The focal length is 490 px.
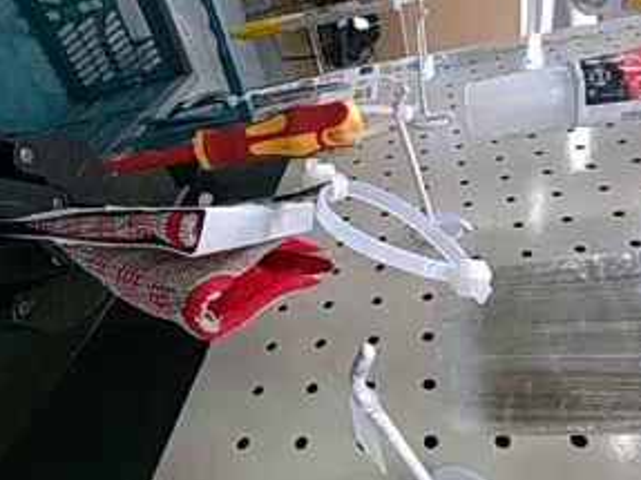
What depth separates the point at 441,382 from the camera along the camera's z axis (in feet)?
0.74

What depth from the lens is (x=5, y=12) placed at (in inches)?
19.58

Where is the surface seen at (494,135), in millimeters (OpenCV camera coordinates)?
(94, -57, 259)

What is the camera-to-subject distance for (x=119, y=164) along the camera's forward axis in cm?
31.8

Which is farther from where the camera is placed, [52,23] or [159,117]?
[52,23]

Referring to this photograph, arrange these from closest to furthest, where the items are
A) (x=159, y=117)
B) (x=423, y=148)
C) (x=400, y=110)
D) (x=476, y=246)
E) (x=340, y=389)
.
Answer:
(x=340, y=389)
(x=400, y=110)
(x=476, y=246)
(x=423, y=148)
(x=159, y=117)

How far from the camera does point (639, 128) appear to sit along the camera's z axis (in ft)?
1.15

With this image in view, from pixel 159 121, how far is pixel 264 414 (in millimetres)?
297

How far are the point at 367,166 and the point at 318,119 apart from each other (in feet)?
0.49

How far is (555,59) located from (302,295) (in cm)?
39.4

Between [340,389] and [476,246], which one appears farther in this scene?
[476,246]

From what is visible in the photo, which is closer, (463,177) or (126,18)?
(463,177)

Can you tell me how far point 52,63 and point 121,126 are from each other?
166mm

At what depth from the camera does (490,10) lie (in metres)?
3.34

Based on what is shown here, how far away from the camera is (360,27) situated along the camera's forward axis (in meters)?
3.27

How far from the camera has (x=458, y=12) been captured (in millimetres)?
3377

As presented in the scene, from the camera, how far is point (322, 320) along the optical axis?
0.922ft

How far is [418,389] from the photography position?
0.746ft

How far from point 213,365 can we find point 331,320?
0.07 metres

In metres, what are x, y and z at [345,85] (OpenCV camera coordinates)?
(0.023, -0.141, 0.440)

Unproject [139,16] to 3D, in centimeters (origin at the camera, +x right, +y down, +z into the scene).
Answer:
(-19.7, -24.3, 52.4)

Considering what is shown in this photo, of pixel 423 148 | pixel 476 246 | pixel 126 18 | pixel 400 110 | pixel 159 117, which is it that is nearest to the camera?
pixel 400 110

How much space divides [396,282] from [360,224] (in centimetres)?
6.9
